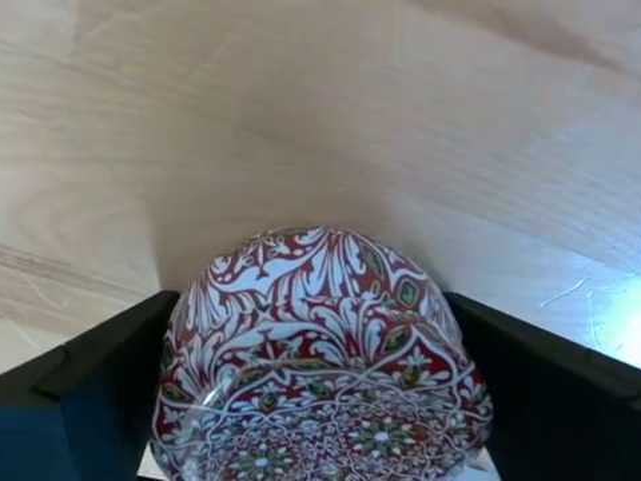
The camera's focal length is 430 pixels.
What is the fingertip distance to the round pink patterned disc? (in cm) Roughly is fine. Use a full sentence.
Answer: The gap between the jaw tips and the round pink patterned disc is about 4 cm.
